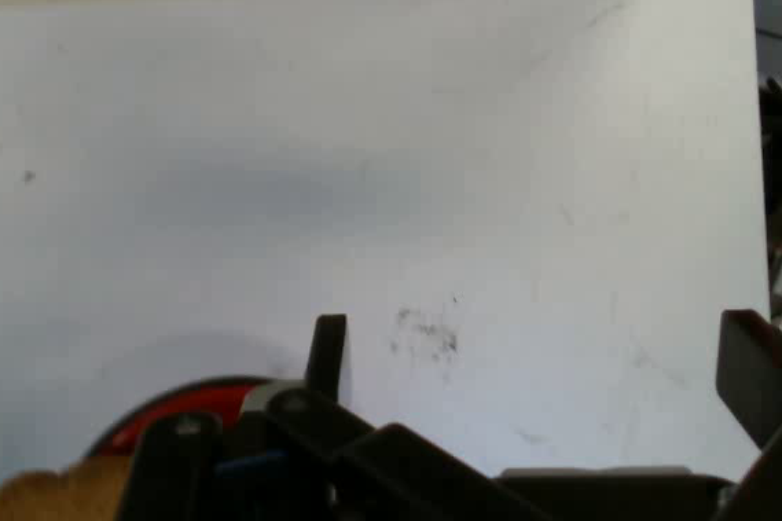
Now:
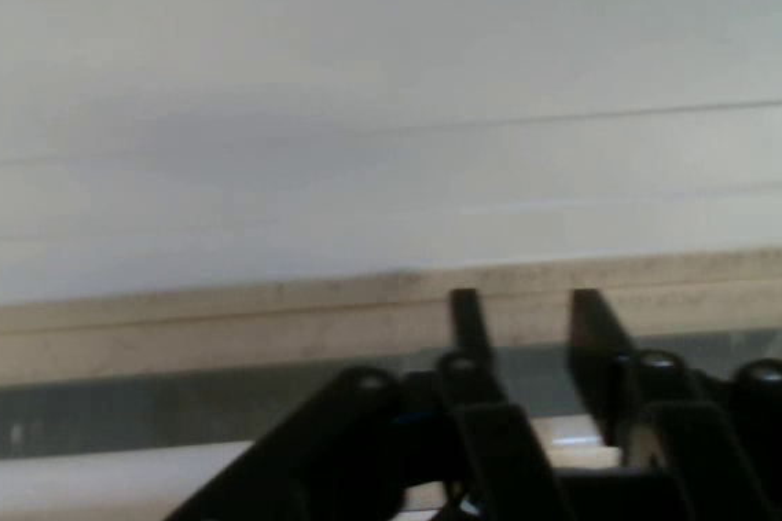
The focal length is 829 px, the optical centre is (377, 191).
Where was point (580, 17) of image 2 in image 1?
out of view
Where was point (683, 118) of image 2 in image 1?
out of view
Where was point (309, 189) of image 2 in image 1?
out of view
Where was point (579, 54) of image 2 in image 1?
out of view
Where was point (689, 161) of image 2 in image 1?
out of view
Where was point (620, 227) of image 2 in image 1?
out of view
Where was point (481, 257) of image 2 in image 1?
out of view
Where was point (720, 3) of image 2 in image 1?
out of view
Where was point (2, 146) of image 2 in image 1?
out of view
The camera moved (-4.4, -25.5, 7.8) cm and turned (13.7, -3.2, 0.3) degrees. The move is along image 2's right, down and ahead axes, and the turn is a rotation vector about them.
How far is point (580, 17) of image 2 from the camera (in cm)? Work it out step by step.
Same point in image 1: out of view, so can't triangulate
Depth ≈ 31.2 cm
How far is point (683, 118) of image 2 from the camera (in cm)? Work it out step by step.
Same point in image 1: out of view, so can't triangulate
Depth ≈ 28.1 cm
